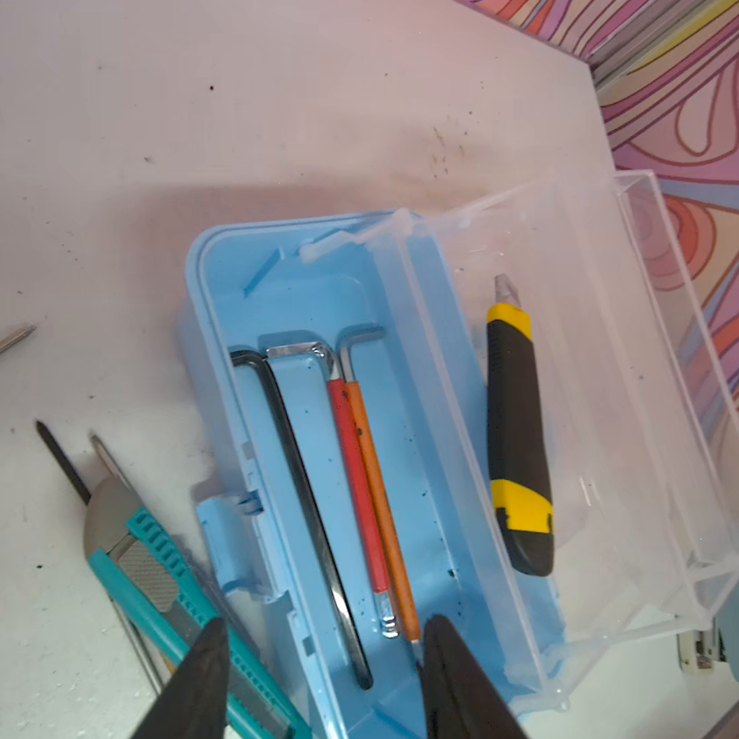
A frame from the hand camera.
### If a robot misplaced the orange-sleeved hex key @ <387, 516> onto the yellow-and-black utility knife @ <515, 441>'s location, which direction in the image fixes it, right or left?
left

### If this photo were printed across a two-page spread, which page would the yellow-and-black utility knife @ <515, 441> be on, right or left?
right

